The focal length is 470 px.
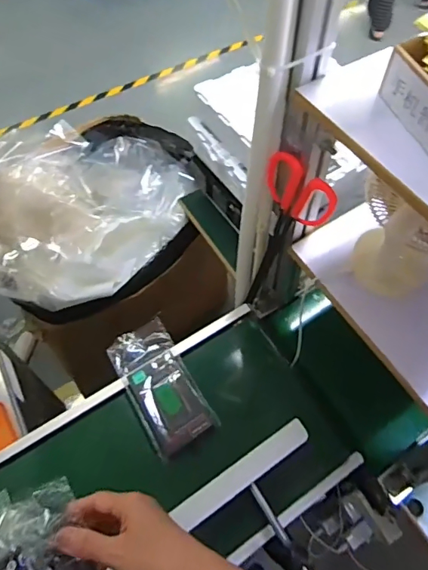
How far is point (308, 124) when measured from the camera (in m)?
0.51

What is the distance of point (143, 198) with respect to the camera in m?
1.24

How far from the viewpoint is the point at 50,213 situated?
45.04 inches

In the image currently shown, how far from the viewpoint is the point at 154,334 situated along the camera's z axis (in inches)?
31.32

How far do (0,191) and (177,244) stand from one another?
1.429 feet

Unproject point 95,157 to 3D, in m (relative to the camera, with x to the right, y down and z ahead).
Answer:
(-0.337, -0.368, 1.298)

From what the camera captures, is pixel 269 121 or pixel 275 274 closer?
pixel 269 121

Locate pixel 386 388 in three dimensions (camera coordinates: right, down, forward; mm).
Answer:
(293, 169, 823)

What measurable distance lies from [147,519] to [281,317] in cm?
48.2

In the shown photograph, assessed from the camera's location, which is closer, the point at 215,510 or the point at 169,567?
the point at 169,567

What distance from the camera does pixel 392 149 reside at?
1.469 ft

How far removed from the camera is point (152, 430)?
2.403 ft

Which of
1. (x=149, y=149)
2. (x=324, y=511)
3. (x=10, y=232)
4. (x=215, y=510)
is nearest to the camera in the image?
(x=215, y=510)

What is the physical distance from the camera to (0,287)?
106.6 cm

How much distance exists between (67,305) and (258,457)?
575 mm

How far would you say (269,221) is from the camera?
71.4 cm

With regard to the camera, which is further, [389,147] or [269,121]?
[269,121]

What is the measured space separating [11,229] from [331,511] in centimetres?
92.3

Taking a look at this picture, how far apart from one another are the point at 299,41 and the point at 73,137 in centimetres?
98.7

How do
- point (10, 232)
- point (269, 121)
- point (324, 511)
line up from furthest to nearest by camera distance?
point (10, 232) > point (324, 511) > point (269, 121)

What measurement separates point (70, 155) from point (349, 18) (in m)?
1.99

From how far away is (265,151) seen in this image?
22.11 inches

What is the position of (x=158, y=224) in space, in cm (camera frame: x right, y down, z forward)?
(-14.0, -15.8, 117.1)
